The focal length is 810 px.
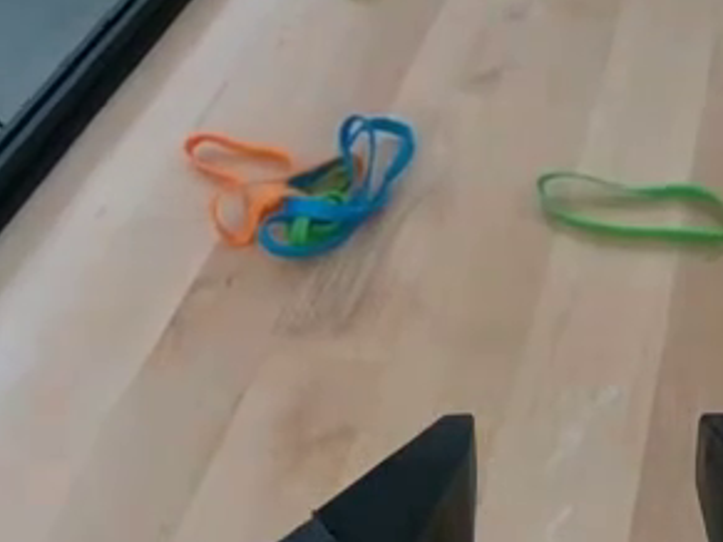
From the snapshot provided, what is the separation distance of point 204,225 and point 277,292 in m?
0.059

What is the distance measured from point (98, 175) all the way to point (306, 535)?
360 millimetres

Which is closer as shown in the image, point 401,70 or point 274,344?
point 274,344

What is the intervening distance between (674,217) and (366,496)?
240 mm

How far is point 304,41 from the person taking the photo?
0.437m

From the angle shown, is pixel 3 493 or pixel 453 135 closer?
pixel 3 493

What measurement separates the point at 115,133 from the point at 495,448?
0.884 feet

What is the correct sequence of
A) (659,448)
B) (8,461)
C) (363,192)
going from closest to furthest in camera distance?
(659,448) < (8,461) < (363,192)

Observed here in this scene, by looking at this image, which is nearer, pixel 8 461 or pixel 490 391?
pixel 490 391

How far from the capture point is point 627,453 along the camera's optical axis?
23.2 centimetres

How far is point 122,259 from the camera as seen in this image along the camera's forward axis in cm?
36.1

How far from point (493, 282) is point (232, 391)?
10.0cm

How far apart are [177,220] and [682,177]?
21.2 cm

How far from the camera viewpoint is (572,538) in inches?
8.66

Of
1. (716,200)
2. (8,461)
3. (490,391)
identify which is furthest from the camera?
(8,461)

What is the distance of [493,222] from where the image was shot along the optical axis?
31.1 cm

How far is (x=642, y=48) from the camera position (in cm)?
35.6

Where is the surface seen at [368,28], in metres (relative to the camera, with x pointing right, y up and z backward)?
(0.006, 0.124, -0.428)

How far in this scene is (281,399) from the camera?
286 mm

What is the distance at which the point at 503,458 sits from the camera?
0.244 m

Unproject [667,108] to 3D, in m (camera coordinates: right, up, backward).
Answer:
(0.128, 0.069, -0.325)

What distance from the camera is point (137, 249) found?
1.188 ft

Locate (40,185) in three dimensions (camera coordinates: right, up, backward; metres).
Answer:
(-0.147, 0.039, -0.415)
